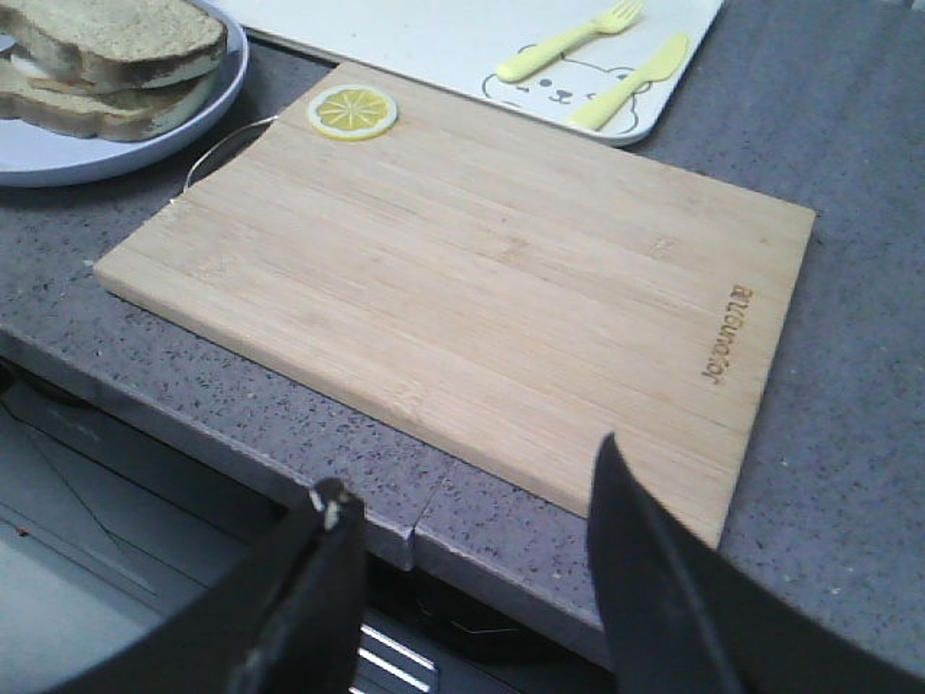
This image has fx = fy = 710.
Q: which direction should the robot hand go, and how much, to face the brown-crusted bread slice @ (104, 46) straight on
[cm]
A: left by 21.7, up by 7.9
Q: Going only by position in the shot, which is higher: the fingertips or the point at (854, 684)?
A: the fingertips
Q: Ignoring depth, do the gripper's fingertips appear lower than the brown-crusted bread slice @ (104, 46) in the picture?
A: yes
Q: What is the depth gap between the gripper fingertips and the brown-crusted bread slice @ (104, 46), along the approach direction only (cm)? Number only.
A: 36.2
